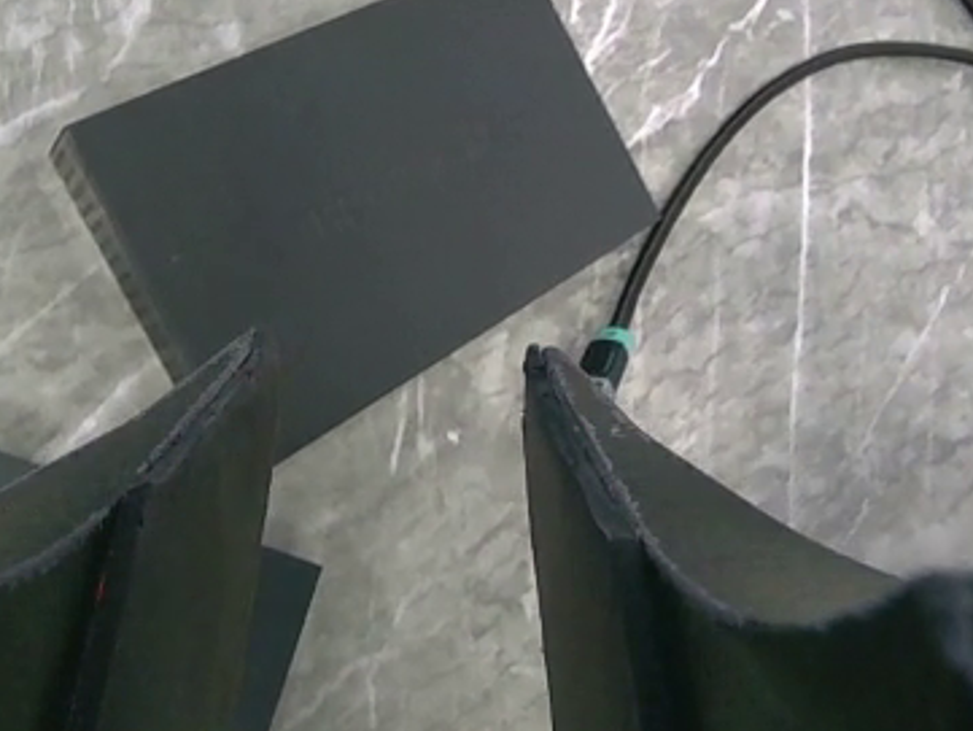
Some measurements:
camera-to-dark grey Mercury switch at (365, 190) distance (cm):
29
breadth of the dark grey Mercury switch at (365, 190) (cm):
10
